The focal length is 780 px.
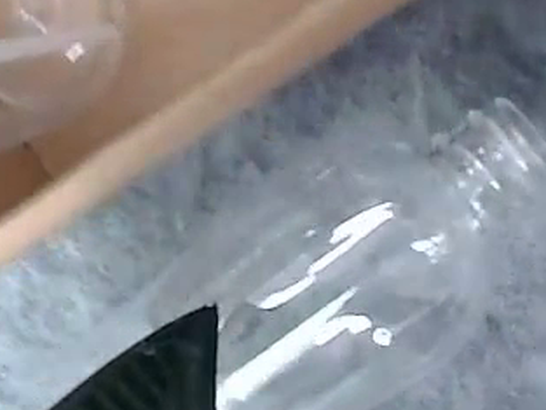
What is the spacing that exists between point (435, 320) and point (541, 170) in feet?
0.131

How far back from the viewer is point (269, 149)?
0.566 feet

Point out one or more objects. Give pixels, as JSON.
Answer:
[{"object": "clear capless bottle", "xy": [327, 287]}]

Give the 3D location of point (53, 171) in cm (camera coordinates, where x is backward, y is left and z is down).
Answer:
(-19.3, 5.3, -0.8)

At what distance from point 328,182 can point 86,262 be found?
0.217 ft

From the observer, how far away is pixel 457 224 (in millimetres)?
162

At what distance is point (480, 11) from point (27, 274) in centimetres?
12.7

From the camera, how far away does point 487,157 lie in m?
0.157

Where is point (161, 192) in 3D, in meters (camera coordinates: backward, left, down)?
(-0.184, 0.026, -0.003)

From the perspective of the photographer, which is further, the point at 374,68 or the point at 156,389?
the point at 374,68

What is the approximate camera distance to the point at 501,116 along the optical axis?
154 mm

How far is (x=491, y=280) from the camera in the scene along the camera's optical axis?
16.2 centimetres

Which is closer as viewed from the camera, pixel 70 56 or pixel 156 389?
pixel 156 389

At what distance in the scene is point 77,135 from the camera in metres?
0.189

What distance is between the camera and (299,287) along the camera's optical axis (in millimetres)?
177

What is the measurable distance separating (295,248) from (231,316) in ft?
0.078

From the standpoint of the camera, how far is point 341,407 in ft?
0.593
